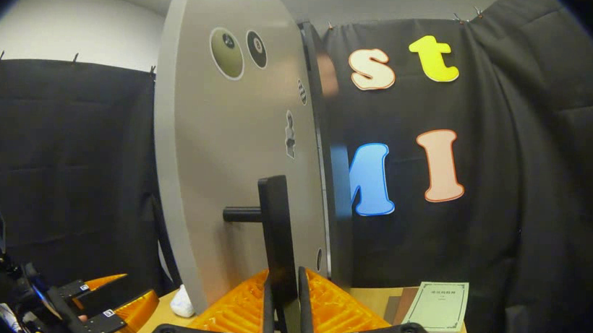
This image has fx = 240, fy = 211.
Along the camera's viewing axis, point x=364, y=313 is 0.081 m out.
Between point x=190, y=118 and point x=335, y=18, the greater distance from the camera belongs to point x=335, y=18.
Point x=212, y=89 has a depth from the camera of 0.124 m.
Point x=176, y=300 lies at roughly 0.360 m from the camera.
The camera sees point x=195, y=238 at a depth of 0.096 m.
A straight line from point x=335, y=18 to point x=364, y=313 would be 1.291 m long.
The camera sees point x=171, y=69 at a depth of 0.093 m.
